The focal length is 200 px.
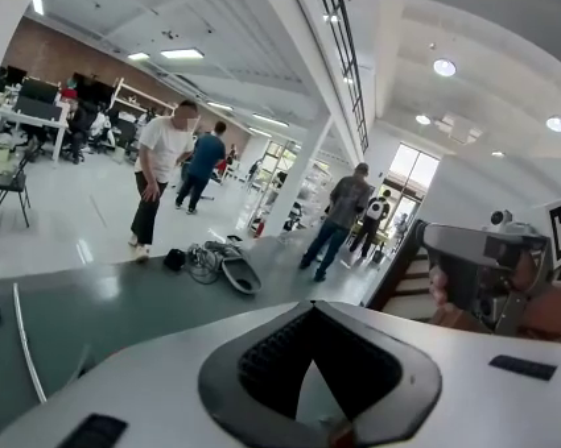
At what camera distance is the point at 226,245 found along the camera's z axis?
2343 millimetres

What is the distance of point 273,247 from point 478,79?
6.407 meters

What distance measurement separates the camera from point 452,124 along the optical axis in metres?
4.745

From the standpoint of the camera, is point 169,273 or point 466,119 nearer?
point 169,273

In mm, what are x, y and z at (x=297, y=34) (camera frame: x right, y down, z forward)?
(106, -1870, 1472)

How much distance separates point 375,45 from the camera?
10.672 ft

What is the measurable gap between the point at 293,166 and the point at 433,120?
604.8 cm

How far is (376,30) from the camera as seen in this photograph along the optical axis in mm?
2820

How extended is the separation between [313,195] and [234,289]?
3064 millimetres

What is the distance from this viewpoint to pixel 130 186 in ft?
11.599

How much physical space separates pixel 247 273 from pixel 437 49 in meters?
6.214

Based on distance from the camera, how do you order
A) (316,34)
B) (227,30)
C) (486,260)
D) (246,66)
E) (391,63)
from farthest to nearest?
(391,63)
(246,66)
(227,30)
(316,34)
(486,260)

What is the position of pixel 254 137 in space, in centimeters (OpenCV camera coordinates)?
(-97.5, -298.7, 657.0)

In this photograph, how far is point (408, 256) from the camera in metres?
1.696

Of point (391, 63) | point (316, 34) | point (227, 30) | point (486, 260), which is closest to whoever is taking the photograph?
point (486, 260)

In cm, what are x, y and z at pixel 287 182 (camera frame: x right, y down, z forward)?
(10.8, -73.0, 344.6)

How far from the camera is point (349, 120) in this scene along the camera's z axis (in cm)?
359.3

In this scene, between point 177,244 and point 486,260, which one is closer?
point 486,260

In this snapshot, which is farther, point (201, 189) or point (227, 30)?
point (201, 189)

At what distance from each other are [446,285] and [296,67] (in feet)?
8.828

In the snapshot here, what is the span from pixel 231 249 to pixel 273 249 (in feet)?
3.102

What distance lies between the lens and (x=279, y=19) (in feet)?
4.053

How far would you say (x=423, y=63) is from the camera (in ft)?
11.582
